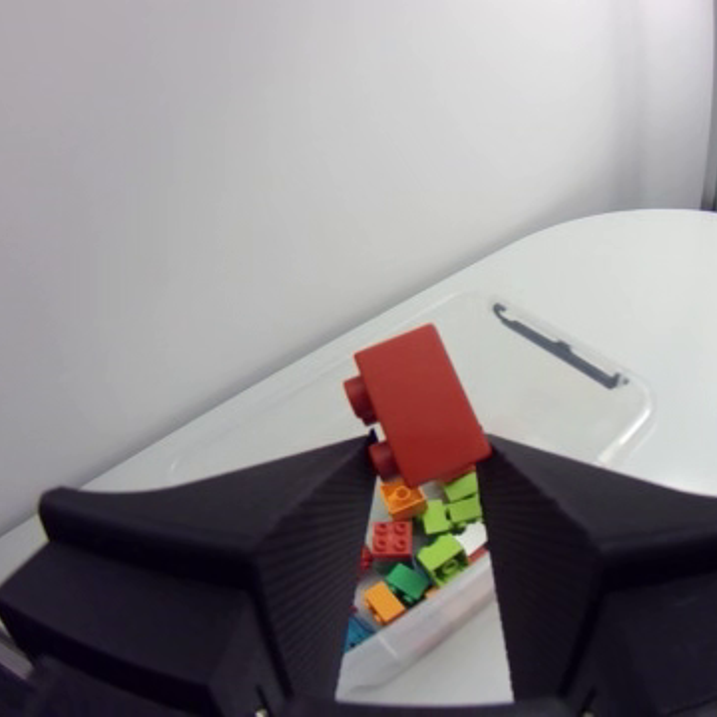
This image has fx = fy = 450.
Let me know the depth of the container. Report lengths in mm.
around 290 mm
For my lab report, what is the width of the red brick (mm)?
around 19 mm
What depth does the camera see the red brick at (mm)?
around 90 mm
